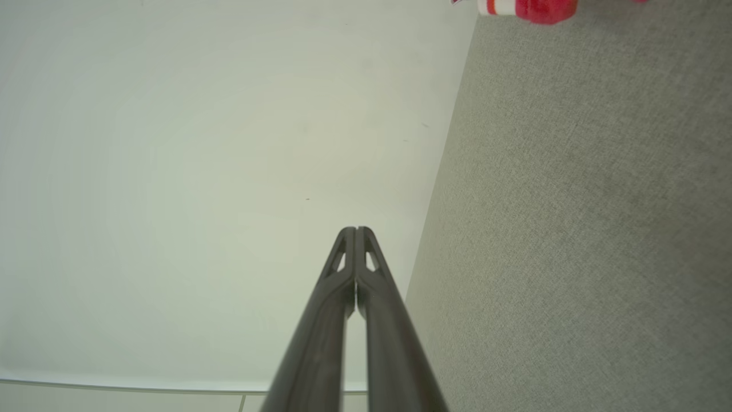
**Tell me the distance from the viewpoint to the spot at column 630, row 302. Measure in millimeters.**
About 130 mm

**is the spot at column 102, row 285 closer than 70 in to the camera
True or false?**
True

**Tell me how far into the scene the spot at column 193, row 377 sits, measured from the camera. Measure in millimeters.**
About 864 mm

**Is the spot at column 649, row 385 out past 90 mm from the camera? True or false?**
True

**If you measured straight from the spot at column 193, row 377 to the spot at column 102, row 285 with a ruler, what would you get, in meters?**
About 0.400 m

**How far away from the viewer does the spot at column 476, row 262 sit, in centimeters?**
About 27.6 cm

